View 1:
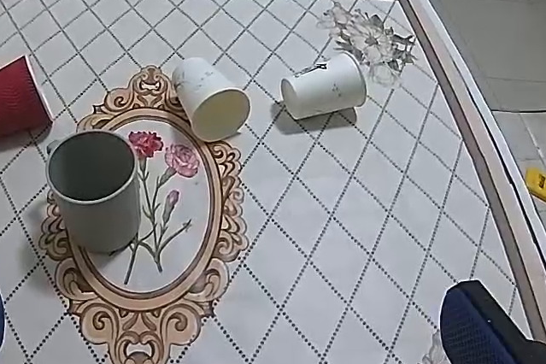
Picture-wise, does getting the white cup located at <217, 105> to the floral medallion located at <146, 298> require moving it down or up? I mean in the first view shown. down
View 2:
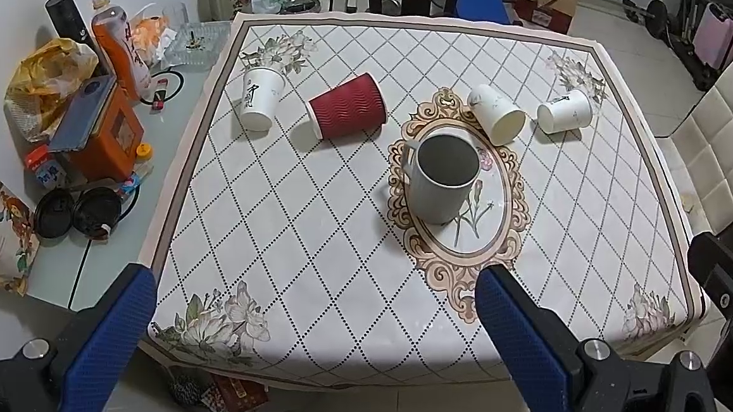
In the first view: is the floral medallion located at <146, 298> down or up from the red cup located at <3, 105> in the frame down
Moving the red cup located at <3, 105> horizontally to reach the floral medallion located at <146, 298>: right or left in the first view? right
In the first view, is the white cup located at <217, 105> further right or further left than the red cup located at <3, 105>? right
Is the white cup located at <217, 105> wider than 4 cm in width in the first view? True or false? true
